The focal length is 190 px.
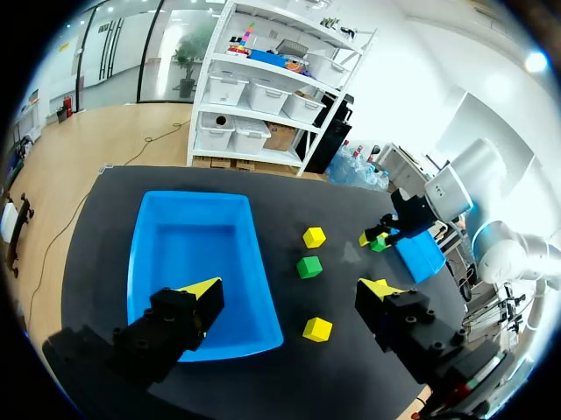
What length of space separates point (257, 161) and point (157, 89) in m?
2.099

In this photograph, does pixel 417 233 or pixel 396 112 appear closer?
pixel 417 233

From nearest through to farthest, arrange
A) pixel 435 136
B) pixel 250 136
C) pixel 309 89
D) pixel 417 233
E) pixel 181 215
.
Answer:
pixel 181 215 < pixel 417 233 < pixel 250 136 < pixel 309 89 < pixel 435 136

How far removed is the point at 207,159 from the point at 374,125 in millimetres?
2153

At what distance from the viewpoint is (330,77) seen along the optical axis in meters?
1.194

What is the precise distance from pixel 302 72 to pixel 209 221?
5.050ft

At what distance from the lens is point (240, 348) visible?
151 millimetres

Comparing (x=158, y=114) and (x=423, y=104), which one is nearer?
(x=158, y=114)

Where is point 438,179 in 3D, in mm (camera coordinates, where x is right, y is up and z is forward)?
(287, 66, 264)

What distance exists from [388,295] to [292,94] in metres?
1.644

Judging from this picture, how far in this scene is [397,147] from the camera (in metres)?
2.265

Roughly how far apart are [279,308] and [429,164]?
134.42 inches

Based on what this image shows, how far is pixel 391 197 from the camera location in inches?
15.06

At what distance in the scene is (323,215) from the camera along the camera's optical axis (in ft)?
1.500

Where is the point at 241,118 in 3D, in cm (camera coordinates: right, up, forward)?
(-43.8, 87.9, 149.6)

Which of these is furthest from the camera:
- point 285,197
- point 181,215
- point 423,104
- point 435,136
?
point 435,136

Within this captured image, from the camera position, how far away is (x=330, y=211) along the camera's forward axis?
48.2cm

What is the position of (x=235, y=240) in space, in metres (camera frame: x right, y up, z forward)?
(-0.093, -0.045, 0.310)

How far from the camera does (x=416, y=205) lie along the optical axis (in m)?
0.314

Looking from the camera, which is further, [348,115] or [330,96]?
[348,115]

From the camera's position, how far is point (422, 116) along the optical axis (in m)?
2.122

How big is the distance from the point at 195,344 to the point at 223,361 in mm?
185

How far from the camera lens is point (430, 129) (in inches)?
92.12
